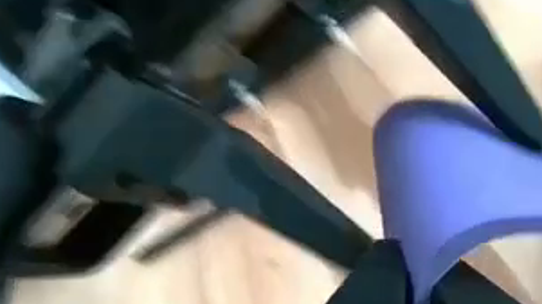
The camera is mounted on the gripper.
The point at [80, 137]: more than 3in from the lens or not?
yes

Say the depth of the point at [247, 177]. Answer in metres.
0.141

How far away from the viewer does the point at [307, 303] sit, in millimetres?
357

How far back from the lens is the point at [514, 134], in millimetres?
133

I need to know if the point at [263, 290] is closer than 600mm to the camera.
yes

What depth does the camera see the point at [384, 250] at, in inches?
3.9

